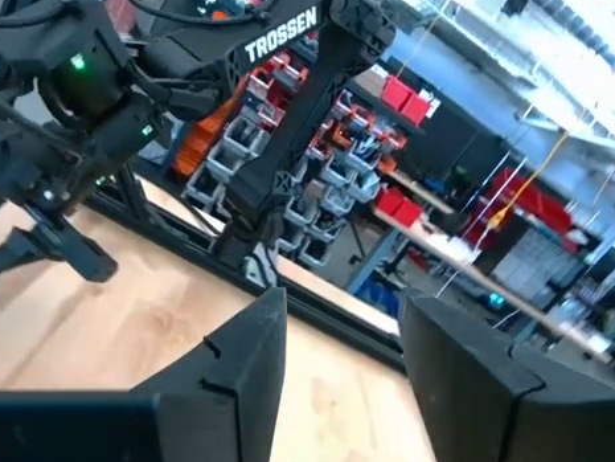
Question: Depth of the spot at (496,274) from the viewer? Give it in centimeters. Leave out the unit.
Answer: 233.8

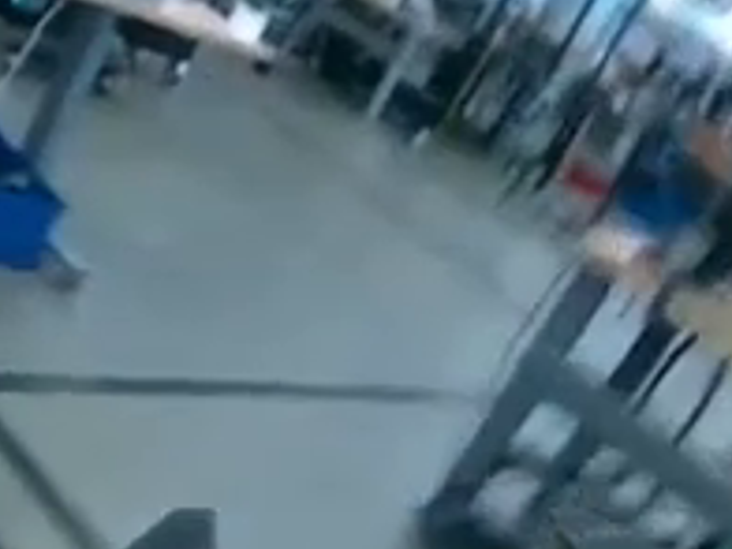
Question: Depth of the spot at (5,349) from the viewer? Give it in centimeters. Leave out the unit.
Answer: 260.6

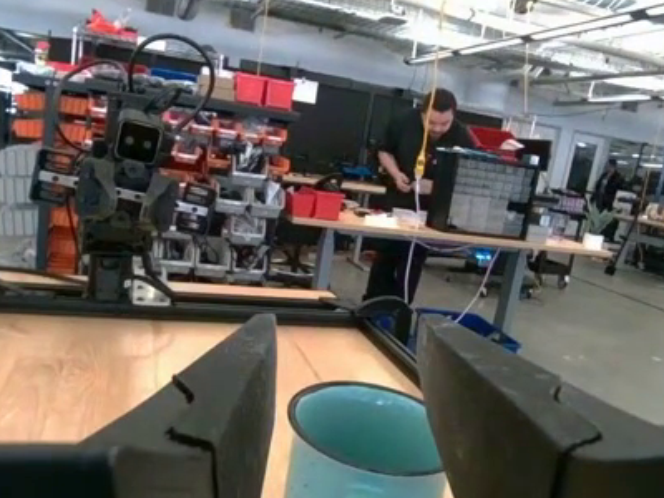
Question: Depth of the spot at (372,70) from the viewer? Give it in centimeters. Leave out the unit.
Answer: 522.9

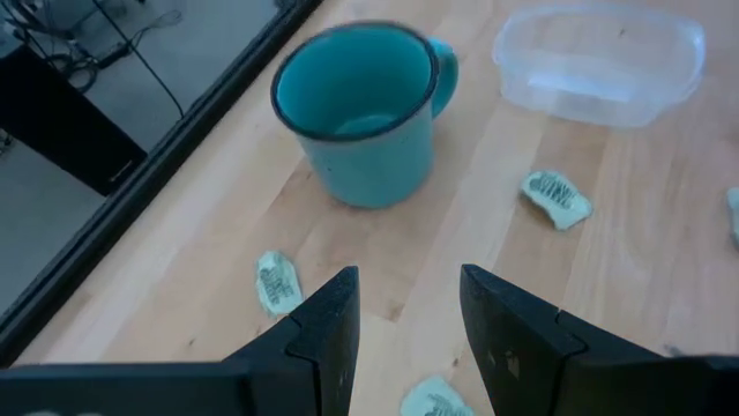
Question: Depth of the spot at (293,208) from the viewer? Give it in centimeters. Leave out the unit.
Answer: 31.6

